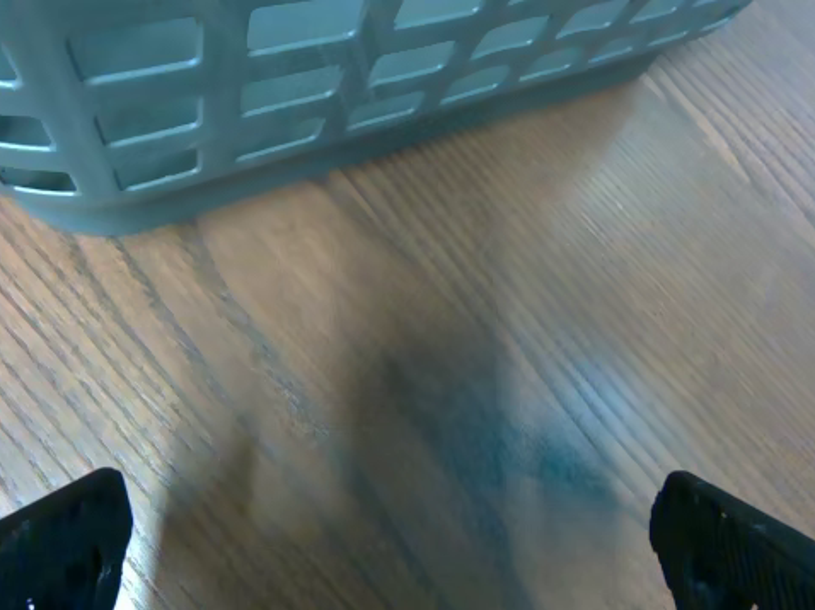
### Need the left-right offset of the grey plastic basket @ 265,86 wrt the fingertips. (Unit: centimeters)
3.1 cm to the left

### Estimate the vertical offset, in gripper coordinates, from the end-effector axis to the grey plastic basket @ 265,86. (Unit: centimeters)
6.1 cm up

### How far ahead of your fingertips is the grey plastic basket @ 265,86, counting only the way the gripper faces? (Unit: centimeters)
about 8.3 cm

